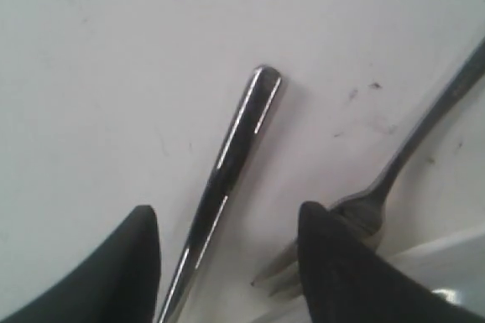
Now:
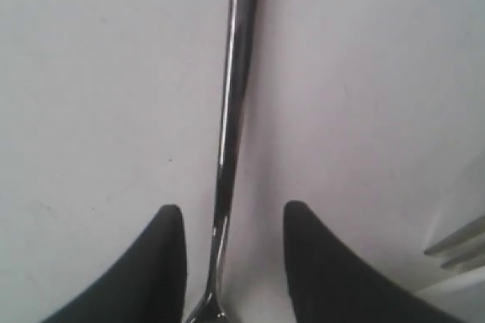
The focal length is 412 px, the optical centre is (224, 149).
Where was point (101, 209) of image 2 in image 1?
out of view
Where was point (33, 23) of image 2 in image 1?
out of view
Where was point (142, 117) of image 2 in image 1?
out of view
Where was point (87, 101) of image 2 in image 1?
out of view
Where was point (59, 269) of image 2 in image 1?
out of view
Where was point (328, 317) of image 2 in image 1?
on the gripper
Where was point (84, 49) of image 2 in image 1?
out of view
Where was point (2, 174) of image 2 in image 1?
out of view
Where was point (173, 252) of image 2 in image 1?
on the gripper
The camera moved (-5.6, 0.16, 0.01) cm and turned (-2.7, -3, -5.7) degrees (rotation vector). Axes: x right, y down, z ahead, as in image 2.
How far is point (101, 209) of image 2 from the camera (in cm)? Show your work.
In image 1: out of view, so can't triangulate
Depth ≈ 15.6 cm
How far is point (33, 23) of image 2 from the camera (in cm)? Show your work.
In image 1: out of view, so can't triangulate
Depth ≈ 14.3 cm
